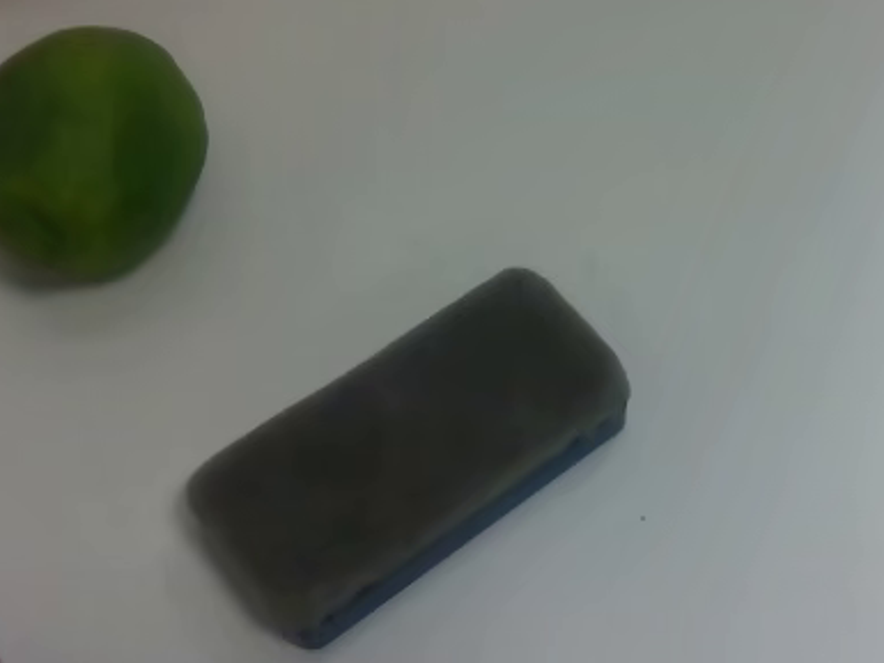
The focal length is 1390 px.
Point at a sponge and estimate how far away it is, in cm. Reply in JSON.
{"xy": [409, 450], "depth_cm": 31.2}
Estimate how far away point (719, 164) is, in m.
0.38
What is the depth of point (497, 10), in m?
0.40
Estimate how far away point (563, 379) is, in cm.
32.4
